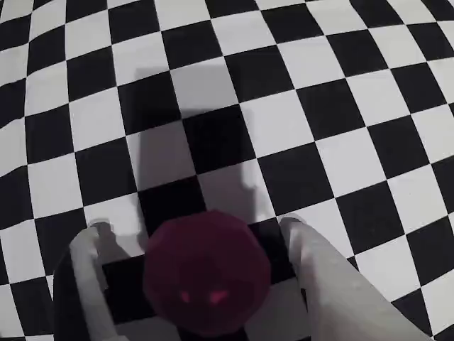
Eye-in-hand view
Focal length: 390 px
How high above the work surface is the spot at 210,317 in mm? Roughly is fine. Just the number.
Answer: 26
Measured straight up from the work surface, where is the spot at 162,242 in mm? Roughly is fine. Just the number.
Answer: 28
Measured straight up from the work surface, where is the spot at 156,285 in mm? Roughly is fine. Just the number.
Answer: 27
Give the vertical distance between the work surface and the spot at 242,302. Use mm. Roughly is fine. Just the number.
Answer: 26
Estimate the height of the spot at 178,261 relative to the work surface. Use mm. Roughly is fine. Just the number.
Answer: 30
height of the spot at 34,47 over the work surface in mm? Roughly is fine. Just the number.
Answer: 0
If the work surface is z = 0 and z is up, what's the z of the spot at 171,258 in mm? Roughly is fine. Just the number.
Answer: 30
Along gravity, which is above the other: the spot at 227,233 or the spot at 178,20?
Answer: spot at 227,233
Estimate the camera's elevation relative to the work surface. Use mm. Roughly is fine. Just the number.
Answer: 121
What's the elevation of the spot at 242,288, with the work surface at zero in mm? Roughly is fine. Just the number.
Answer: 28
